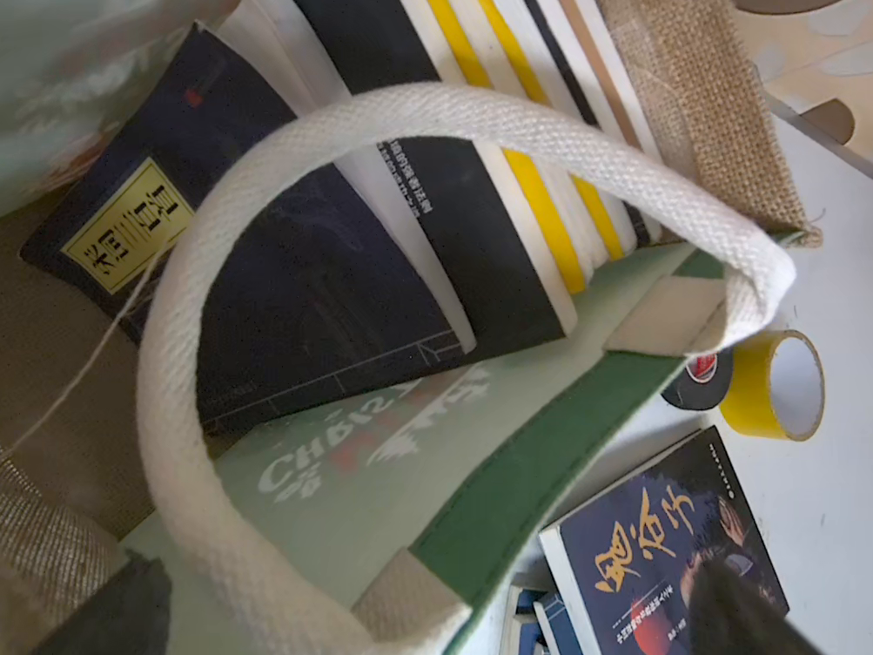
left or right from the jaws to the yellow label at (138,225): left
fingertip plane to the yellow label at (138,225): 0.17 m
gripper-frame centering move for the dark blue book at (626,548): 0.14 m to the right, 0.26 m down
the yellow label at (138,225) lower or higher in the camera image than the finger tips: higher
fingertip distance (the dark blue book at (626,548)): 0.36 m
